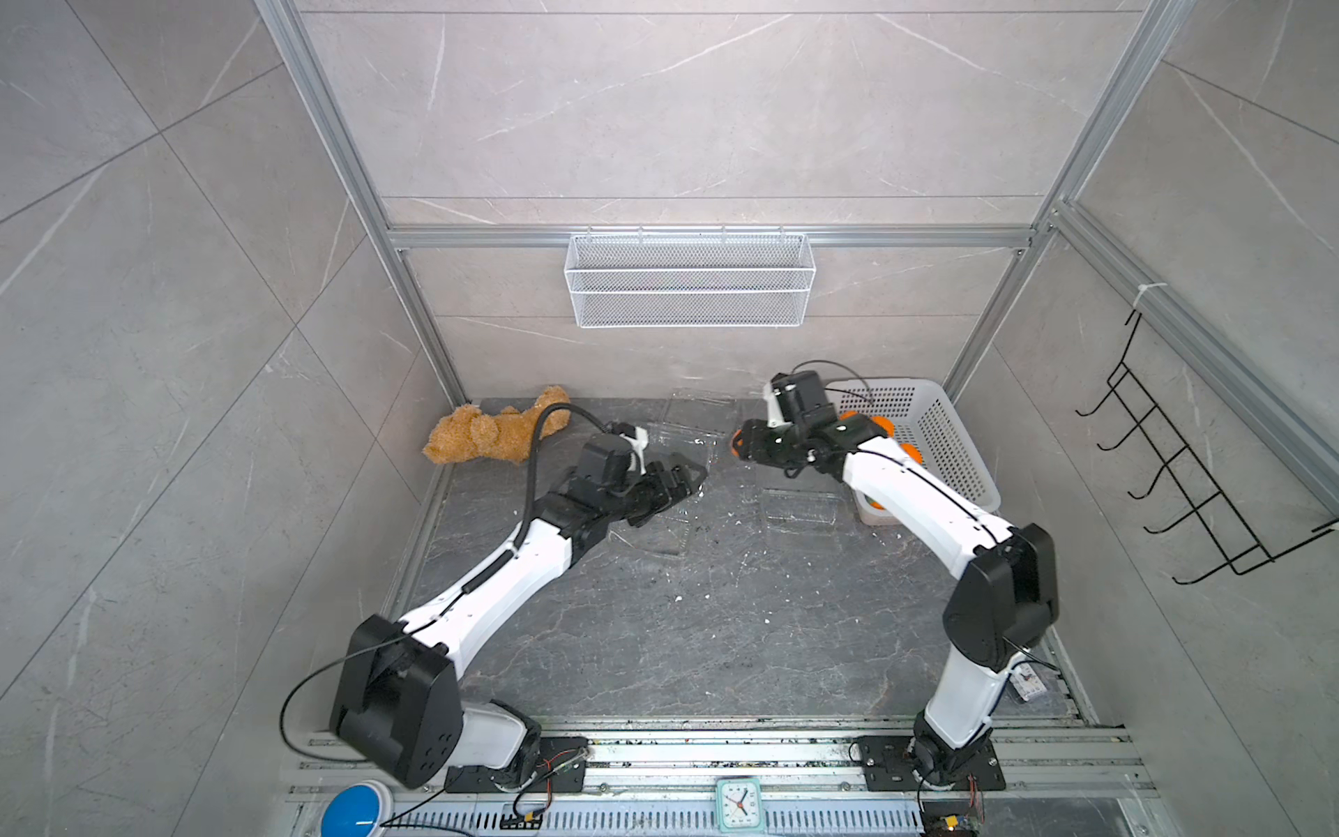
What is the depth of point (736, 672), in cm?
83.7
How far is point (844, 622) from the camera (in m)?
0.89
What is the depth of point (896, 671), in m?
0.84
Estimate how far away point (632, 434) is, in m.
0.78
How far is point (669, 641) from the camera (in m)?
0.87
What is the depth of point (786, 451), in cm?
74.4
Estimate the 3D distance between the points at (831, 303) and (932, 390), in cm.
31.3
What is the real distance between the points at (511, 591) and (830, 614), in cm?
61.0
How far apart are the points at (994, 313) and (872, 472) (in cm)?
70.6
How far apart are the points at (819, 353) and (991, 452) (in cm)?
42.8
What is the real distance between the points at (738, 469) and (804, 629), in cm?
36.3
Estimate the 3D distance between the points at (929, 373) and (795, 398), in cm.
70.3
